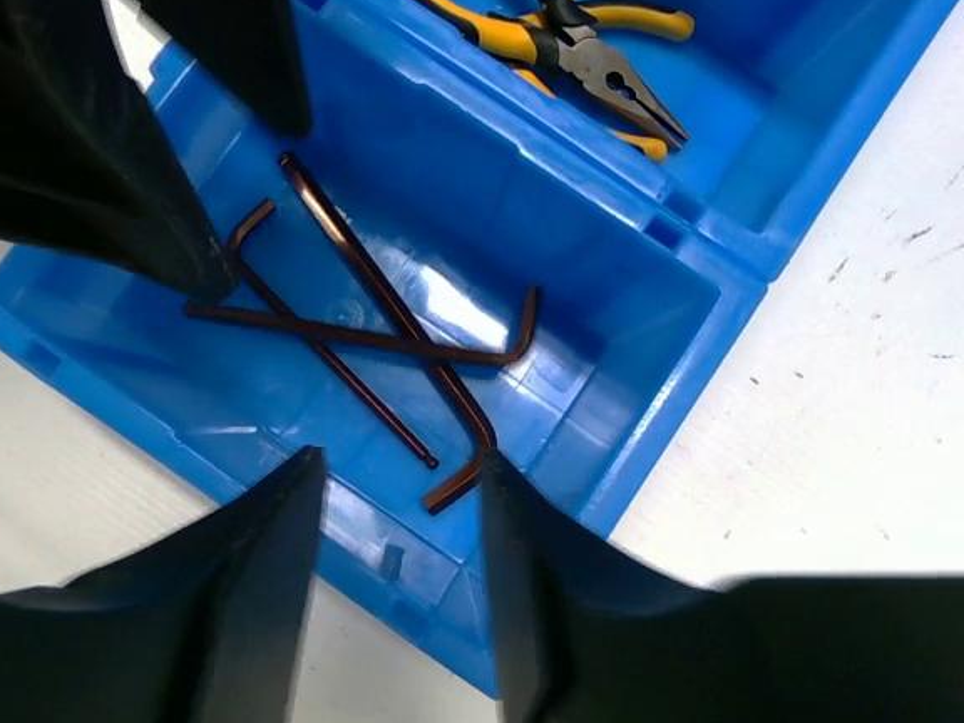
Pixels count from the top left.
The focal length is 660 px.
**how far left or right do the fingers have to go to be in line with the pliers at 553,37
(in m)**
0.060 right

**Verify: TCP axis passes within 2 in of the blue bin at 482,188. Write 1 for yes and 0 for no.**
1

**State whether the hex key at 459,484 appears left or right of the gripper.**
right

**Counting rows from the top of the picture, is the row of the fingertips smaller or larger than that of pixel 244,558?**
smaller

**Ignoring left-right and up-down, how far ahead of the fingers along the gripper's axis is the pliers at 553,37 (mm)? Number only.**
227

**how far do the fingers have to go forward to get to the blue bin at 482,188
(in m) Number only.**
0.129

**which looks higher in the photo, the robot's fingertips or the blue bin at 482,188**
the blue bin at 482,188

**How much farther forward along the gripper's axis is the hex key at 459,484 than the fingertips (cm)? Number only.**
7.4

